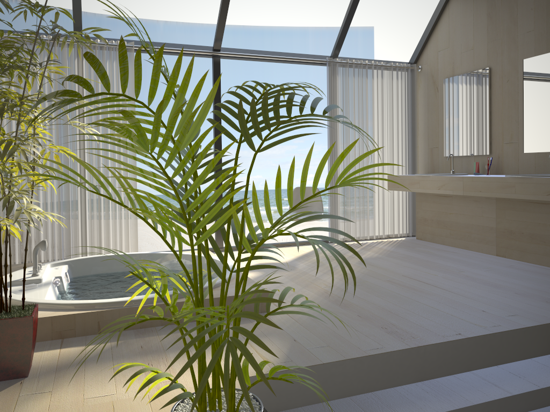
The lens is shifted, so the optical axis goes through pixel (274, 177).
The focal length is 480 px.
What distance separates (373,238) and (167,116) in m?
10.6

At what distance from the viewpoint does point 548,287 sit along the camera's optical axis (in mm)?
3373

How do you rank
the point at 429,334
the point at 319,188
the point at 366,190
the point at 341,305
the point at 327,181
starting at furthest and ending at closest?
the point at 319,188 → the point at 366,190 → the point at 341,305 → the point at 429,334 → the point at 327,181

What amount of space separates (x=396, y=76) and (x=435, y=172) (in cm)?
122

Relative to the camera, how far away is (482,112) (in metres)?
4.82

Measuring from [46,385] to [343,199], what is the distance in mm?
3900

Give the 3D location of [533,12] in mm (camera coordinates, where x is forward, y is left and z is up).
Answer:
(4272, -2324, 1488)

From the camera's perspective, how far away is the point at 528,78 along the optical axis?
4.34 m

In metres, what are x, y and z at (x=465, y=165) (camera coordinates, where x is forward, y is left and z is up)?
(5.09, -2.04, 0.13)

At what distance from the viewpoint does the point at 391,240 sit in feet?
18.5

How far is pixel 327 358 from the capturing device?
85.3 inches

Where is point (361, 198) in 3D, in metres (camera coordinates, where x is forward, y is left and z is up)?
(5.50, -1.00, -0.24)

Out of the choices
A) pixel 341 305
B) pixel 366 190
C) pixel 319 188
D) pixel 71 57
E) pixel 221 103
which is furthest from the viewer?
pixel 319 188

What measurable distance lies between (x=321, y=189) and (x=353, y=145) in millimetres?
14734

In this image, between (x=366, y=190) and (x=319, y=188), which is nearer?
(x=366, y=190)

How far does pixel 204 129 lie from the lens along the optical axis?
1523 cm

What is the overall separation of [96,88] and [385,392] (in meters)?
3.64

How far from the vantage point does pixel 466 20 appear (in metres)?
5.03

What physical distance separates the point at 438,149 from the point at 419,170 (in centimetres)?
41

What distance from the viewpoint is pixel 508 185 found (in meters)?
3.91

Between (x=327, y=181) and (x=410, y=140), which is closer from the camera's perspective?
(x=327, y=181)

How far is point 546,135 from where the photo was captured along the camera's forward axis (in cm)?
418
